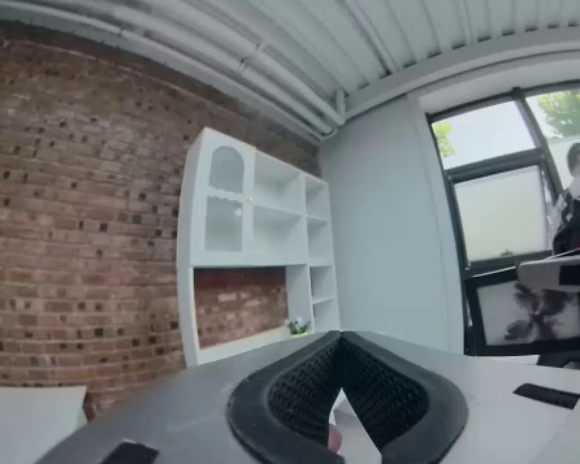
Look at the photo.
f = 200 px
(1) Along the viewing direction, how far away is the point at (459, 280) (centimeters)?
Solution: About 99.4 cm.
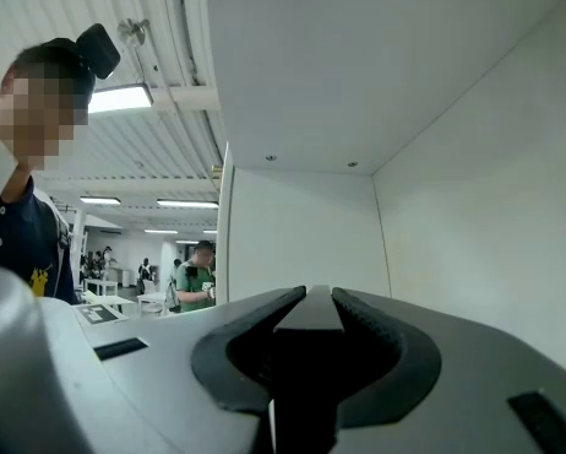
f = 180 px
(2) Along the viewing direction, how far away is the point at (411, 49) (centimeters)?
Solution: About 7.9 cm.
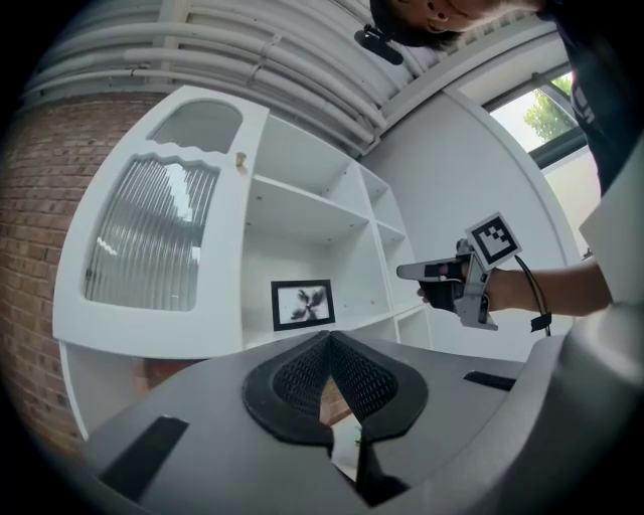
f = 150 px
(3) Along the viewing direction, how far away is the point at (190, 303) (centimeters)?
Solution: About 15.2 cm.
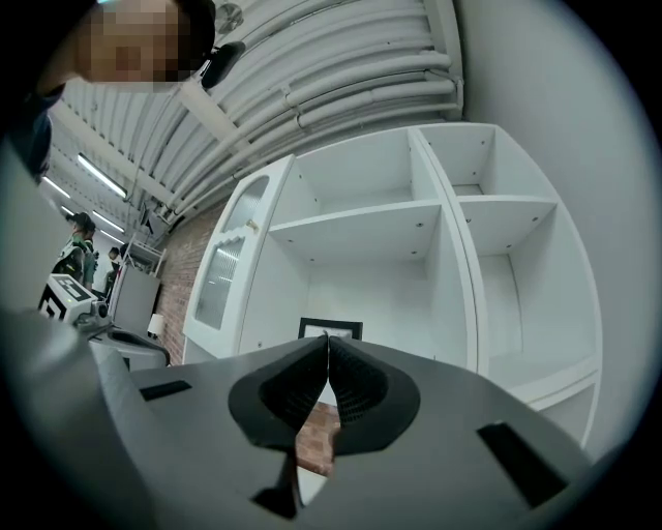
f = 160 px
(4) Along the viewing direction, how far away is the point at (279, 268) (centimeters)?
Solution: About 41.3 cm.
